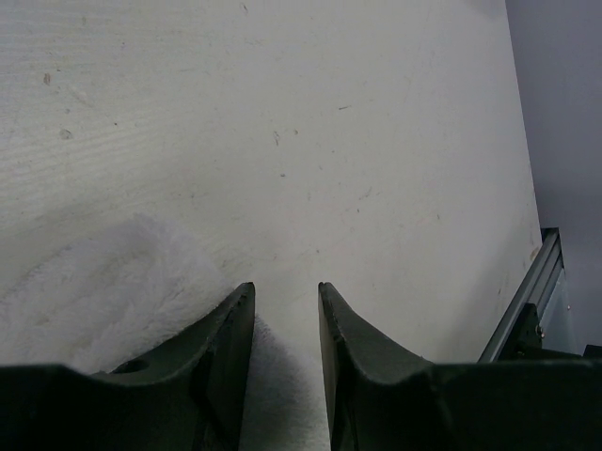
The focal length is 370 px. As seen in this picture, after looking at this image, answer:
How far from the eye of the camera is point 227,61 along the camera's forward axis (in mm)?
175

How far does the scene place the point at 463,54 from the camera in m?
0.374

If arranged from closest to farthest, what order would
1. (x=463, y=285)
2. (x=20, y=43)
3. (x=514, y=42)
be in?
(x=20, y=43) → (x=463, y=285) → (x=514, y=42)

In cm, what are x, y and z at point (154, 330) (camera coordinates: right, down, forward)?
(-5.3, 3.5, 12.7)

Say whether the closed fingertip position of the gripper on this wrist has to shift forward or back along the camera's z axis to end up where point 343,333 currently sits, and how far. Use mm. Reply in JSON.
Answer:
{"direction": "back", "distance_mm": 56}

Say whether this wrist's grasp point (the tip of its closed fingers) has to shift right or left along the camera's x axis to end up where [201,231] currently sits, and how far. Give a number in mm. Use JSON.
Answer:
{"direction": "left", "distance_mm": 38}

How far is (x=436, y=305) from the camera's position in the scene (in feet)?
1.023

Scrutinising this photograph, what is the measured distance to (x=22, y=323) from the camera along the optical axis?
11.5 cm

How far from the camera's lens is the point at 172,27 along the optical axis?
0.513 feet

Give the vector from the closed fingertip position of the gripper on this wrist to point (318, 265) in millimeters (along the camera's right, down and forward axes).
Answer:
(15, -3, 65)

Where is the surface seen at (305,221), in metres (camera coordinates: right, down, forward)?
(-0.001, -0.004, 0.207)

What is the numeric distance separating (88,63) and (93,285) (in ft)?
0.266

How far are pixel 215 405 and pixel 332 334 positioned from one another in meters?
0.032

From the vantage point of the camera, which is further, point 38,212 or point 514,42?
point 514,42

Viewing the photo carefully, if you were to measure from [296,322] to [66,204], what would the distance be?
0.402 feet

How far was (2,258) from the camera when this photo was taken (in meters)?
0.114

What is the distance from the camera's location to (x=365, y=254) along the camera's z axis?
9.63 inches

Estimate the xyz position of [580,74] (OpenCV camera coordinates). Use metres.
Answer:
(0.378, -0.212, 0.500)

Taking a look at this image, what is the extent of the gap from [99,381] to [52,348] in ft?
0.330

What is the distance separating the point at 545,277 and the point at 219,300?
559 millimetres

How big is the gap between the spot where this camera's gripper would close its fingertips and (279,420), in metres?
0.055

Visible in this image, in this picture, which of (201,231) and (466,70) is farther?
(466,70)

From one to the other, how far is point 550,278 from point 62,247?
64.3cm

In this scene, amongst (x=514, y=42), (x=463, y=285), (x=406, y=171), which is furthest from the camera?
(x=514, y=42)

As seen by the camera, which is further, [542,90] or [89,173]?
[542,90]

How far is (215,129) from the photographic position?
169mm

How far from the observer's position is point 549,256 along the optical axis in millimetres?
570
